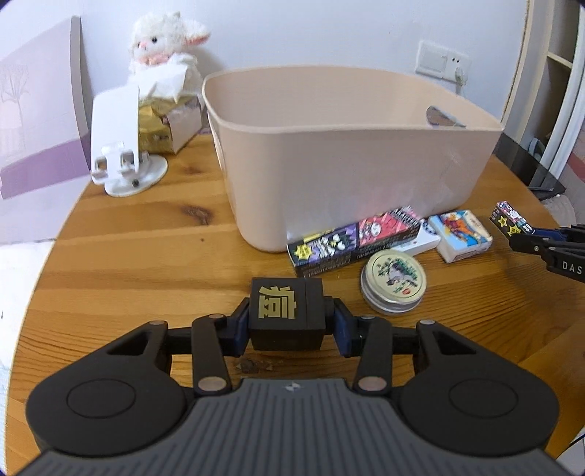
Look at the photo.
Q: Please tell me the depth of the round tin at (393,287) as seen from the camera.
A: Looks like 7.4 inches.
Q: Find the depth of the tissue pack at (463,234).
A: I'd say 9.0 inches.
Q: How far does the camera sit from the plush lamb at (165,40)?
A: The plush lamb at (165,40) sits about 13.2 inches away.
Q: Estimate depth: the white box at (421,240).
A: I'd estimate 9.0 inches.
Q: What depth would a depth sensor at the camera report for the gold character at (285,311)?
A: That's 5.1 inches.
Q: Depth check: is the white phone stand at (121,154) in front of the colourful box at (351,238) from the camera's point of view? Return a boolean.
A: False
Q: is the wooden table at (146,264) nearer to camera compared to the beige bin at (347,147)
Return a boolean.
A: False
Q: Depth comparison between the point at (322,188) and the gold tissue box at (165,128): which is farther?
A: The gold tissue box at (165,128), it's more distant.
